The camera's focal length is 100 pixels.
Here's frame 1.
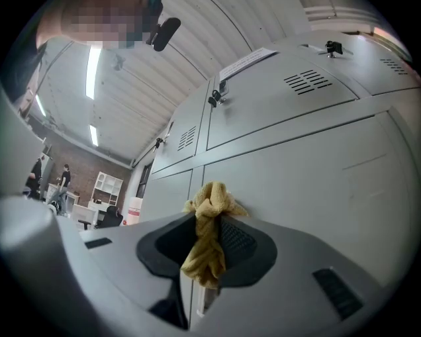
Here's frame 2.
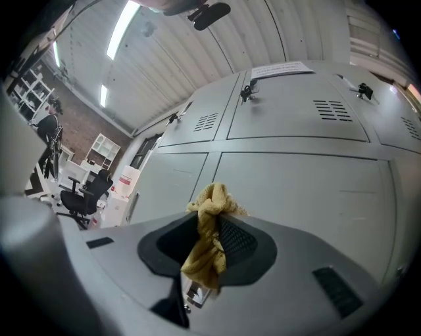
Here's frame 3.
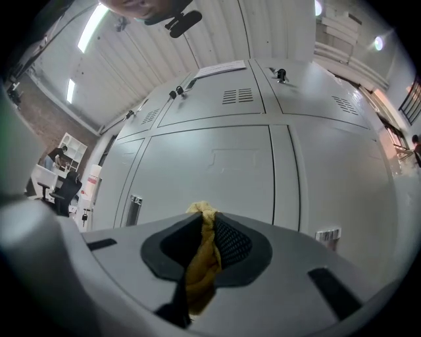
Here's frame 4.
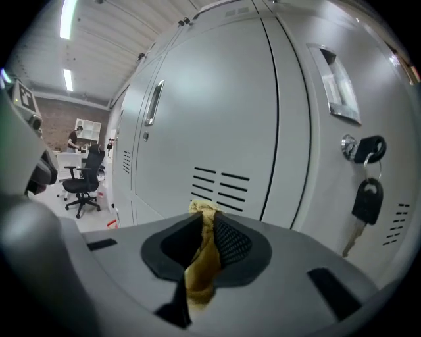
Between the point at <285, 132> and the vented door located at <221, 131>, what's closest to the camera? the point at <285, 132>
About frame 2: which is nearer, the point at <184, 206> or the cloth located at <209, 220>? the cloth located at <209, 220>
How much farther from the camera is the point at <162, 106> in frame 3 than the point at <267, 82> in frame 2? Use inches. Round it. 3 in
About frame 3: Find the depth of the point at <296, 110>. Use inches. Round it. approx. 5 in
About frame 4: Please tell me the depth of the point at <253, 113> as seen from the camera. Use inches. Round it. approx. 3 in
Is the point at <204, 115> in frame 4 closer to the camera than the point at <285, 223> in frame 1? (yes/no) no
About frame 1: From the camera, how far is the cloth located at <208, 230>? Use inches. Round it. approx. 4 in
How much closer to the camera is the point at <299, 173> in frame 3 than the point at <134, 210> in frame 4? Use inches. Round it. 5 in
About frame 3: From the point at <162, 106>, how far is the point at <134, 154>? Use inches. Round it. approx. 8 in
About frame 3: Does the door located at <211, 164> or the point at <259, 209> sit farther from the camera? the door located at <211, 164>
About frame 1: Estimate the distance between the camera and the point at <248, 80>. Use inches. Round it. approx. 7 in
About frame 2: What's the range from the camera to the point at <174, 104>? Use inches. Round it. approx. 76 in
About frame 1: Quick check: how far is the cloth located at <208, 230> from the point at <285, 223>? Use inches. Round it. approx. 3 in
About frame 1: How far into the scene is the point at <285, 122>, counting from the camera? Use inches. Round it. approx. 4 in
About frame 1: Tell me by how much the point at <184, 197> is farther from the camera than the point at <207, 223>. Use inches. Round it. approx. 3 in
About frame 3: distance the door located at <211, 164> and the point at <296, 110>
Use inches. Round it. approx. 7 in
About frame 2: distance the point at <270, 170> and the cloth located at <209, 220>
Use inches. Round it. approx. 4 in
